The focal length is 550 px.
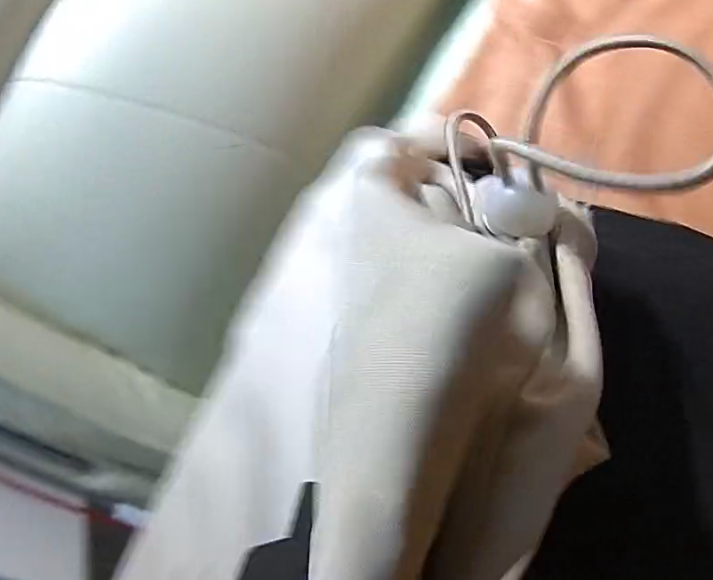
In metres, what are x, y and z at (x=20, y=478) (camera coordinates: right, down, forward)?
(-0.329, 0.171, 0.440)

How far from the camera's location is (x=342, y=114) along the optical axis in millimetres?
535

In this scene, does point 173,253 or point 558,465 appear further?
point 173,253

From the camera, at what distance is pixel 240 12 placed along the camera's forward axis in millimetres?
463

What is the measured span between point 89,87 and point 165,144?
3.73 inches

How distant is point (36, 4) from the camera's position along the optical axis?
0.444 metres

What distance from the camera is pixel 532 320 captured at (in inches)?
3.24

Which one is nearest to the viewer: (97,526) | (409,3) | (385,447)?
(385,447)

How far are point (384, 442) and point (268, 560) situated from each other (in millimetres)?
31

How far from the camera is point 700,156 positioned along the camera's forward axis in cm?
20.1

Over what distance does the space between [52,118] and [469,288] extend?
487 mm

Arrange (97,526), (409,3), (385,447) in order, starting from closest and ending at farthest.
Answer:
(385,447) → (97,526) → (409,3)

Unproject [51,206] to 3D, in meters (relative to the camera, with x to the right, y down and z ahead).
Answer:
(-0.276, -0.082, 0.443)

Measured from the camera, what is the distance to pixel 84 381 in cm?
43.6

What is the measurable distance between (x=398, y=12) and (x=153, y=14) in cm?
24.9

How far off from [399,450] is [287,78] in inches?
18.82

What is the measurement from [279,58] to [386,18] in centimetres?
12.9

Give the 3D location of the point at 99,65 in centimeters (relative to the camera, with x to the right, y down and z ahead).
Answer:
(-23.3, -21.1, 43.6)

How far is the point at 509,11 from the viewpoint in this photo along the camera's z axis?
39.6cm

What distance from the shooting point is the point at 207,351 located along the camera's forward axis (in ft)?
1.703

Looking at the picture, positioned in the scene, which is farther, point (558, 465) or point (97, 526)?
point (97, 526)

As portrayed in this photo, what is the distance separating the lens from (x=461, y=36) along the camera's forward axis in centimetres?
49.8
